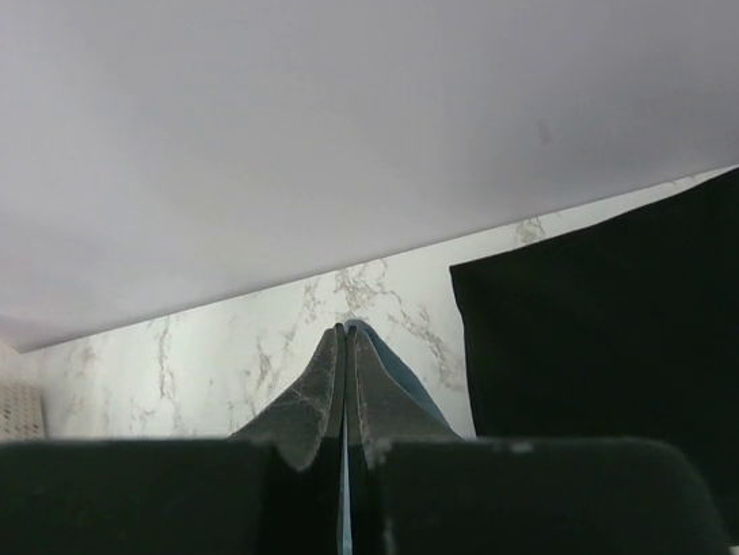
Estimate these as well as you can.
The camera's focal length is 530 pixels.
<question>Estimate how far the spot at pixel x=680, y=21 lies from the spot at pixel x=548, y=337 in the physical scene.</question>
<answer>about 17.9cm</answer>
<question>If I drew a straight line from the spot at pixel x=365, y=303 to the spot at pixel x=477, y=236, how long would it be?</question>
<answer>about 10.9cm</answer>
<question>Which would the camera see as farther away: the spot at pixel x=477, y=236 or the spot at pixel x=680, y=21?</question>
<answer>the spot at pixel x=477, y=236</answer>
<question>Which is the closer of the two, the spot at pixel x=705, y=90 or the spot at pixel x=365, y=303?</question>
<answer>the spot at pixel x=705, y=90</answer>
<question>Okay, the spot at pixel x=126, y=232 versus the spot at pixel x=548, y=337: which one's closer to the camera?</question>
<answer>the spot at pixel x=548, y=337</answer>
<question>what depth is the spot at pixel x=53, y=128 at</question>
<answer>about 35.3cm</answer>
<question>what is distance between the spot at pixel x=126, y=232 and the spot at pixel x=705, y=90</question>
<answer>about 44.4cm</answer>
